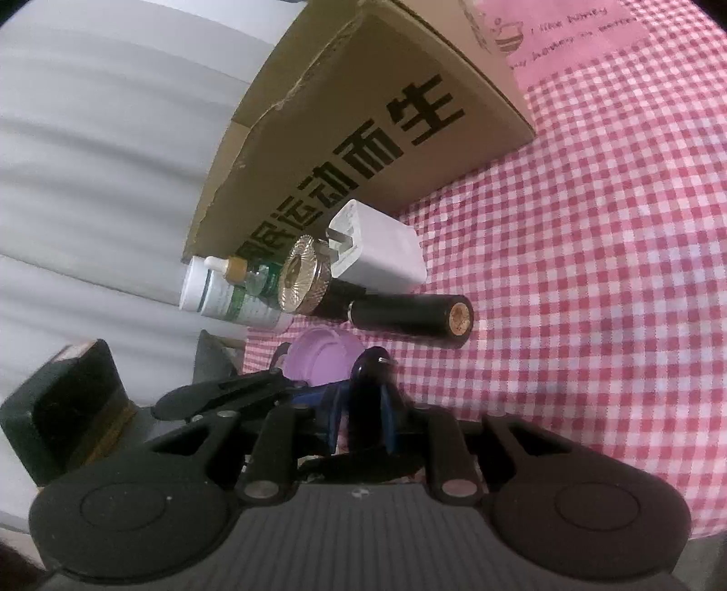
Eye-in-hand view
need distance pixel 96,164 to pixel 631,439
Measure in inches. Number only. 57.4
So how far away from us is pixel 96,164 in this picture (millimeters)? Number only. 860
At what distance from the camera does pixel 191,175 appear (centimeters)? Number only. 110.3
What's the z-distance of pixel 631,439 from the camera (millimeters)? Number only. 87
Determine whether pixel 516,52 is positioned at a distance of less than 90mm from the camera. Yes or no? No.
